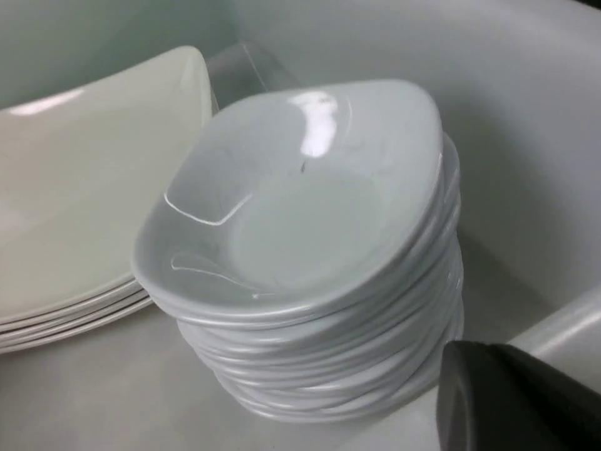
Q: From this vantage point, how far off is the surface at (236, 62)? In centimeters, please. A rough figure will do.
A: ~55 centimeters.
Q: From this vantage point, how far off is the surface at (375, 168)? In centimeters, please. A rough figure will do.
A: ~24 centimeters.
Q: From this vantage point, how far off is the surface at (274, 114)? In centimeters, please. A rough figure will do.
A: ~27 centimeters.
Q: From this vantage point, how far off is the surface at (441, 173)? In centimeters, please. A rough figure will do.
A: ~21 centimeters.
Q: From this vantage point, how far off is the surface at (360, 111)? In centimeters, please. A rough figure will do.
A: ~25 centimeters.
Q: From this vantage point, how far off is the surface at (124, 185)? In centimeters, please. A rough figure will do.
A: ~41 centimeters.
